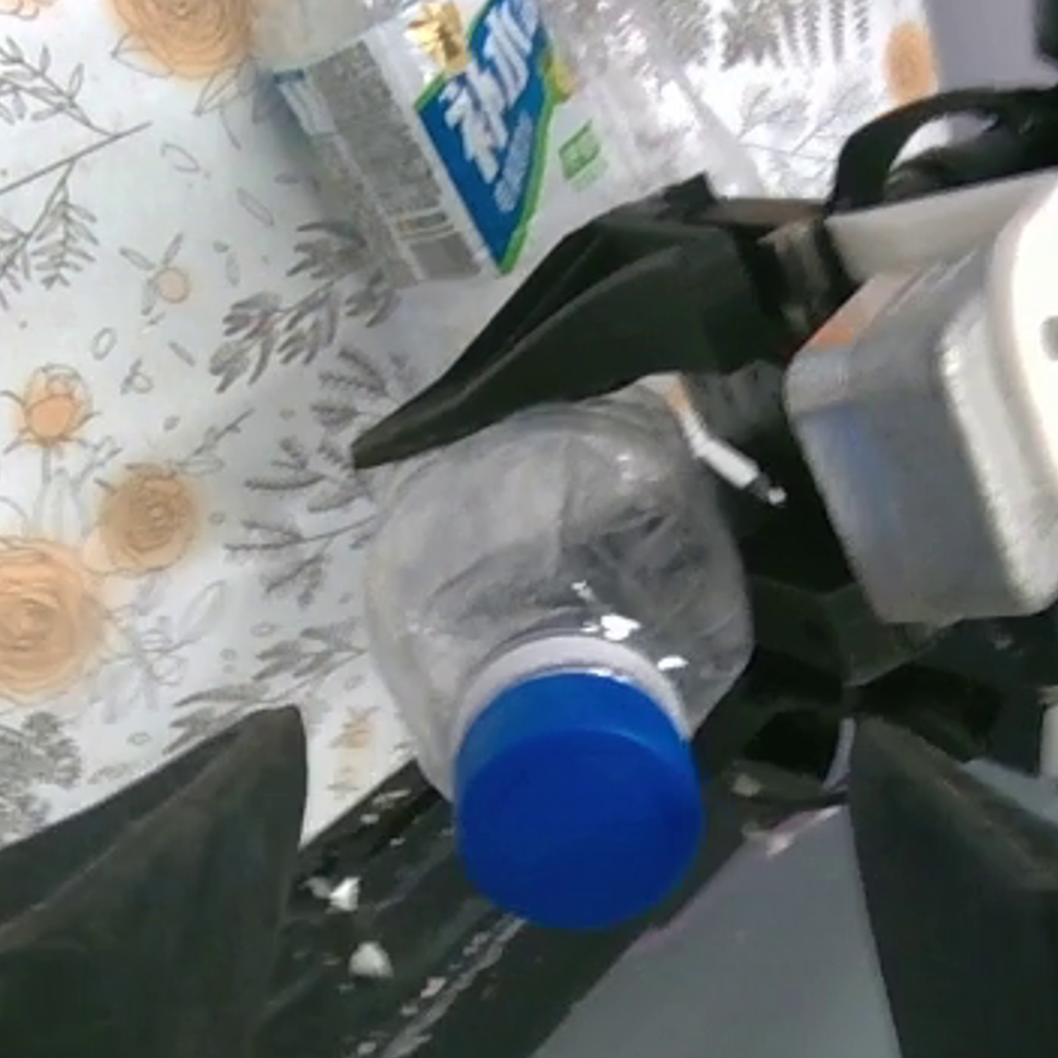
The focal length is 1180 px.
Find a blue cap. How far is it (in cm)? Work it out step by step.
Pixel: (581, 801)
Opposite edges: (578, 671), (578, 927)
Size in the image = 927 - 671 = 256 px
Actual size ≈ 3.1 cm
Depth = focal length · actual size / size in the image = 1180 · 3.1 / 256 = 14.3 cm
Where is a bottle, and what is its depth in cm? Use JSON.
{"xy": [554, 575], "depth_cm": 17.3}
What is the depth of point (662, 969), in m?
0.508
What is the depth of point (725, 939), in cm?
53.9
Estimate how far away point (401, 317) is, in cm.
37.2
